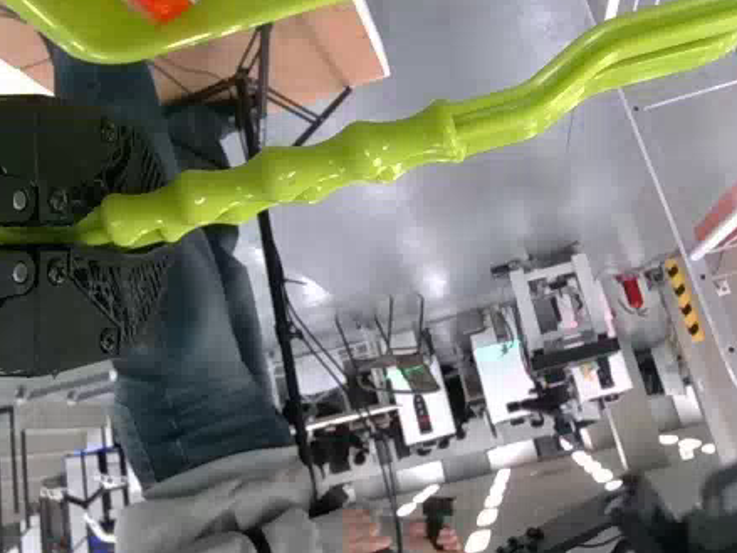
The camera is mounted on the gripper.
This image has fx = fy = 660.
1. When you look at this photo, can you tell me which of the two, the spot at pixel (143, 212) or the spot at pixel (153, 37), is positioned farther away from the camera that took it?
The spot at pixel (153, 37)
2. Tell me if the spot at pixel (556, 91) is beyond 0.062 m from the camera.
Yes
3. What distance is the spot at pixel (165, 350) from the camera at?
1.100 m
